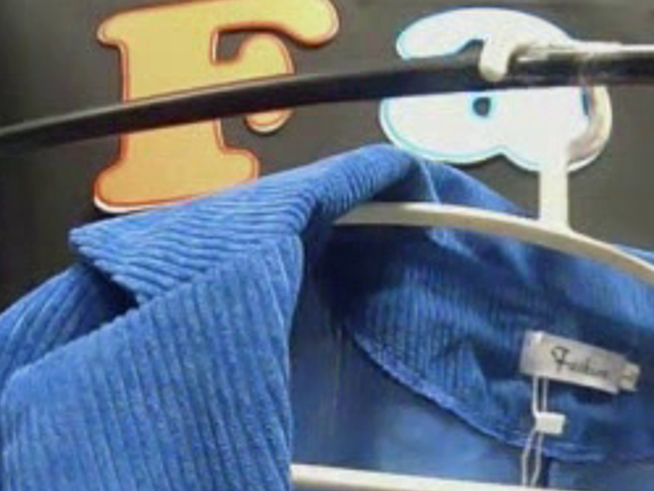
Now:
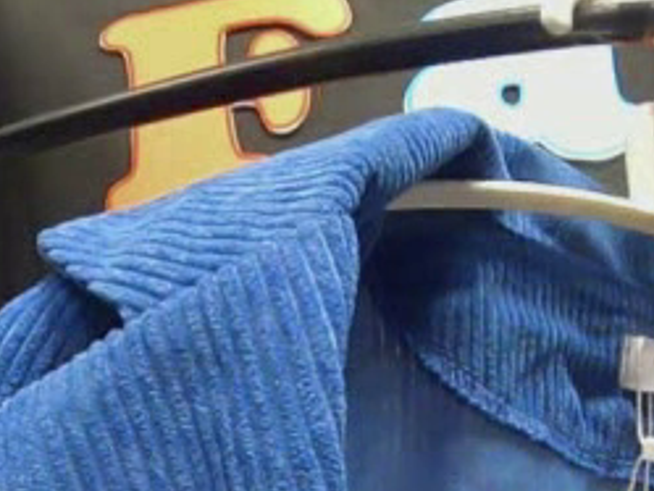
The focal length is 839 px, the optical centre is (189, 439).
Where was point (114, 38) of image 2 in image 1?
[111, 31]
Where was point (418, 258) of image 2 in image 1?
[358, 261]
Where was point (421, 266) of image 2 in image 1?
[360, 267]
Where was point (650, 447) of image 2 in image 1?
[541, 421]
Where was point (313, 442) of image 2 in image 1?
[261, 387]
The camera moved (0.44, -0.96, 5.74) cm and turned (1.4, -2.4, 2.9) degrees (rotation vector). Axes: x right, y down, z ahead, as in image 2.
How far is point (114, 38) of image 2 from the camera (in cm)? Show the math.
In image 1: (111, 31)
Lens distortion: too large to triangulate
Estimated depth: about 84.5 cm
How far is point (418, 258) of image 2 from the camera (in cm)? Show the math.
In image 1: (358, 261)
Lens distortion: too large to triangulate
Estimated depth: about 20.3 cm
